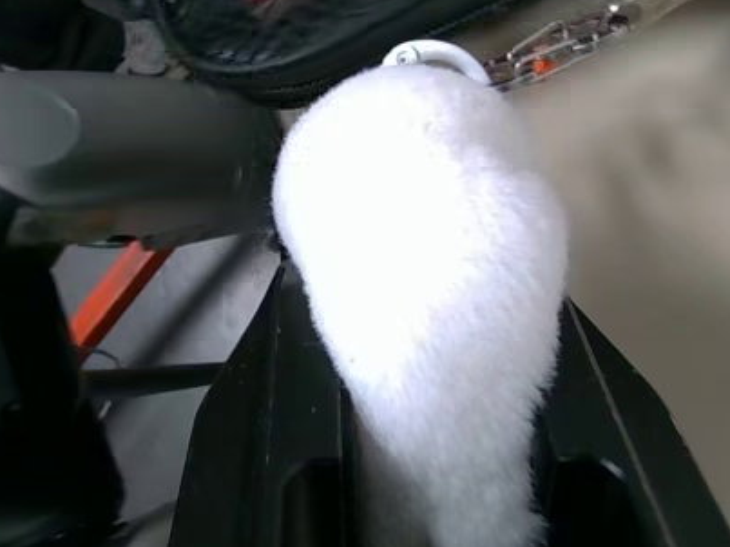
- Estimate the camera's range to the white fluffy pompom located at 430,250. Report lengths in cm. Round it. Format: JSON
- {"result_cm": 6}
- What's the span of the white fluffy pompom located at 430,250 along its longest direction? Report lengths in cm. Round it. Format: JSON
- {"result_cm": 5}
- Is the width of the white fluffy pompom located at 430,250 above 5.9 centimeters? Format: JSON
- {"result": false}
